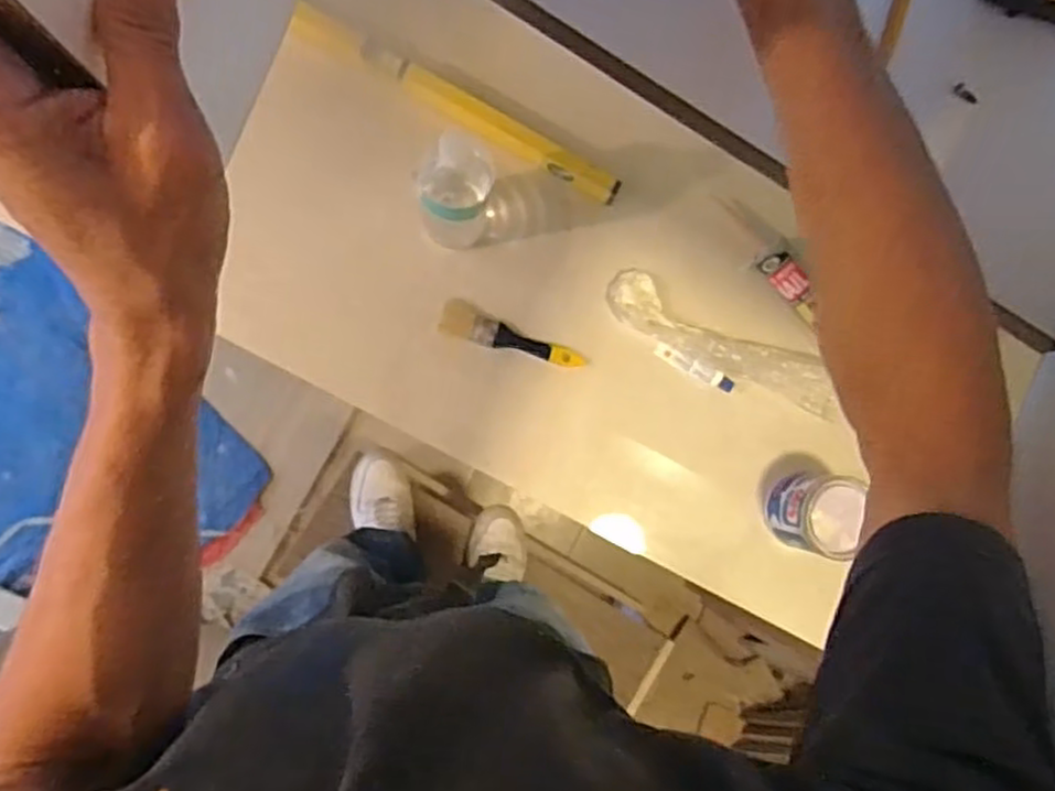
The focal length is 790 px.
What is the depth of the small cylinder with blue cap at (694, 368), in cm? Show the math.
Endpoints: (653, 347), (734, 390)
True size ≈ 11.9 cm
Size in pixels = √((734 - 653)² + (390 - 347)²) = 92 px
Depth = focal length · true size / size in pixels = 790 · 11.9 / 92 = 102.2 cm
